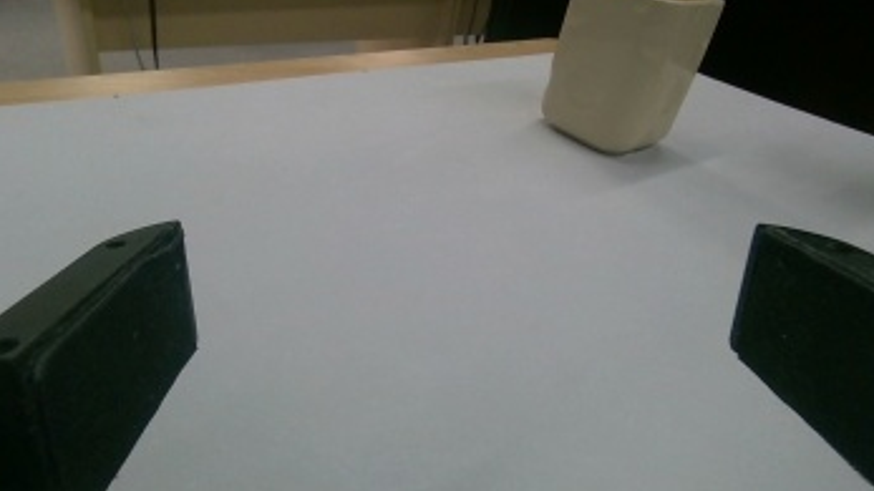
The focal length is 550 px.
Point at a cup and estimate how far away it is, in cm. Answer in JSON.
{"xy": [630, 56], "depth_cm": 35.5}
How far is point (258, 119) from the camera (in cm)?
36.6
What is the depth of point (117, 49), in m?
1.413
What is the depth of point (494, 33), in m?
1.674
